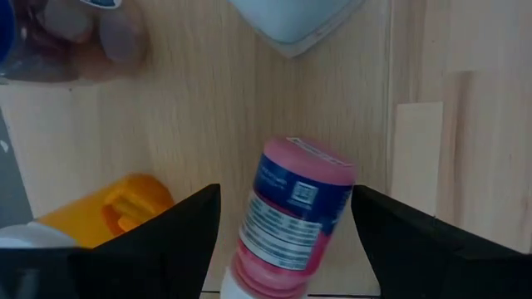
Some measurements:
(1) From the wrist camera view, is the orange bottle at (116,207) on the gripper's left side? Yes or no?
Solution: Yes
